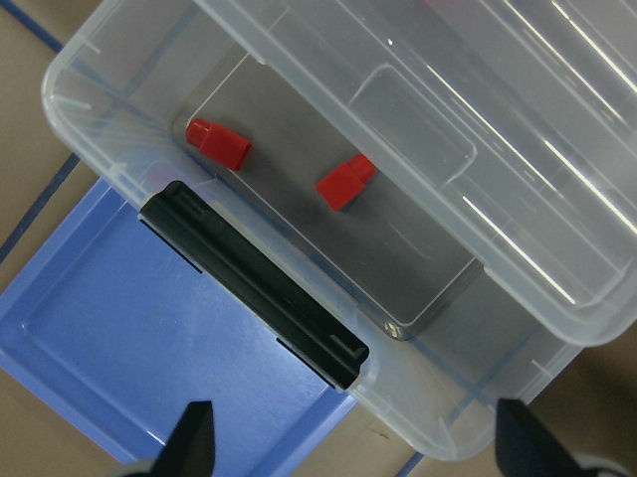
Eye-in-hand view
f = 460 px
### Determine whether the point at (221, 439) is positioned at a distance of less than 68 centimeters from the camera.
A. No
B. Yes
B

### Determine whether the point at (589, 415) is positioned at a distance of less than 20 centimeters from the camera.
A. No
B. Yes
A

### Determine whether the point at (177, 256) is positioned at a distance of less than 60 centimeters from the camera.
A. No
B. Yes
B

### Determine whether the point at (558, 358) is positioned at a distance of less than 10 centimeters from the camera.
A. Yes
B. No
B

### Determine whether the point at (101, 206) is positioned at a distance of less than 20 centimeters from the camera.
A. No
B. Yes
A

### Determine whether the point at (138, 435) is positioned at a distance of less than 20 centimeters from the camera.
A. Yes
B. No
B

